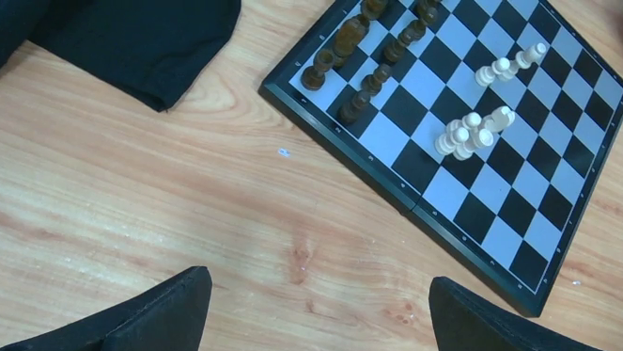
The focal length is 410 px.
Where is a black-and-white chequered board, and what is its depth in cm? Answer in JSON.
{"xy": [496, 204], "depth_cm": 33.0}
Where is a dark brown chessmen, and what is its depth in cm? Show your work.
Location: (314, 72)
Endpoints: (307, 88), (328, 48)
Span in pixels = sqrt((328 - 307)^2 + (88 - 48)^2) = 45 px
Actual span ≈ 3.2 cm
Distance from the camera = focal length * actual span / span in pixels = 410 * 3.2 / 45 = 29.2 cm
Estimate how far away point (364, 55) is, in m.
0.31
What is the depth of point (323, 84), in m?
0.29
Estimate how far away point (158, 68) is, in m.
0.27
